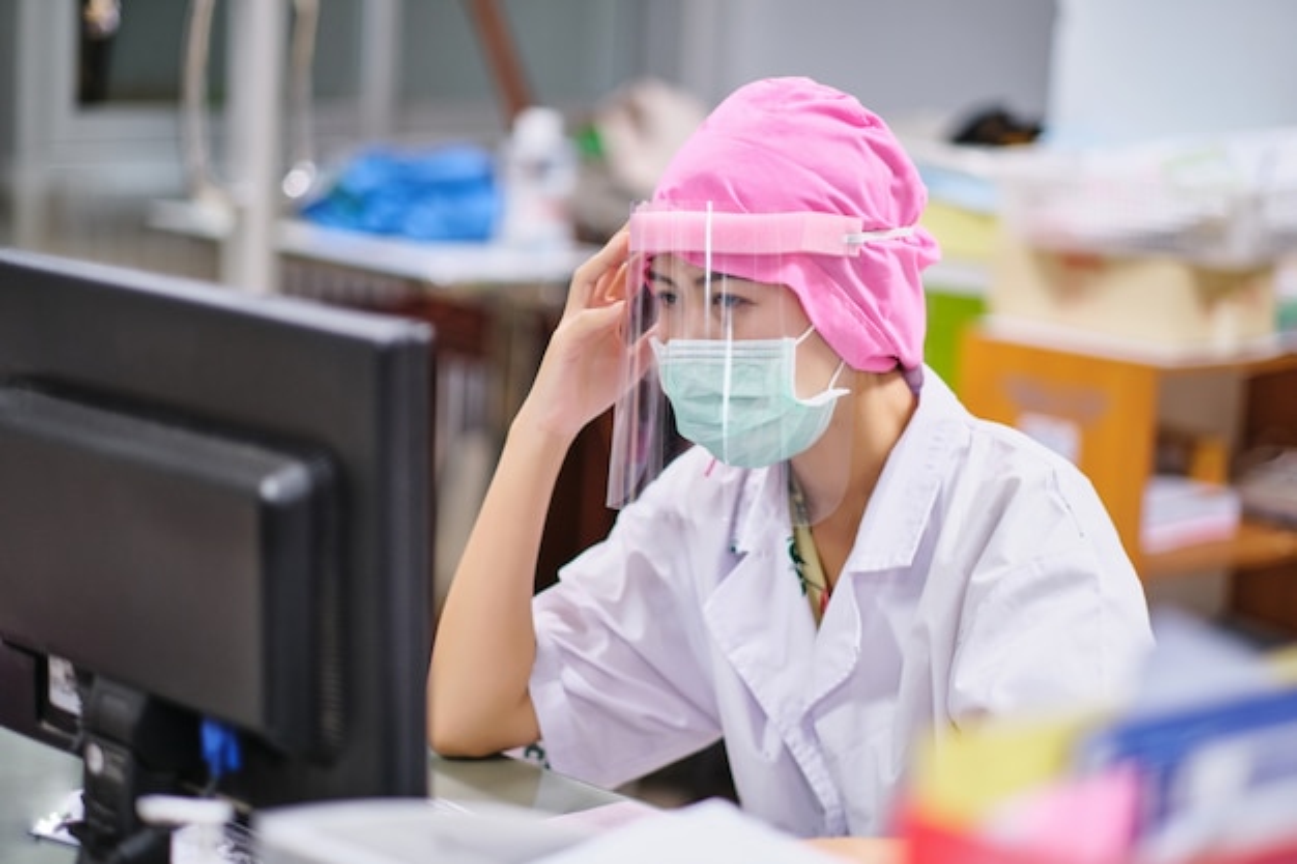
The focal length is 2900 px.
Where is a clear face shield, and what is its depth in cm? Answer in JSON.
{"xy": [732, 353], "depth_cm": 188.5}
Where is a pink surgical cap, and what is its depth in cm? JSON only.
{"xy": [819, 179], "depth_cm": 188.6}
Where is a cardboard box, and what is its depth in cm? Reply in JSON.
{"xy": [1134, 299], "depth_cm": 302.5}
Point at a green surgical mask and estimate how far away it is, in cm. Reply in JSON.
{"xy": [742, 398], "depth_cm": 189.0}
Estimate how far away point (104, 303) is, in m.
1.56
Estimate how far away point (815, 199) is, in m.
1.89
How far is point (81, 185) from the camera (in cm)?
373.1
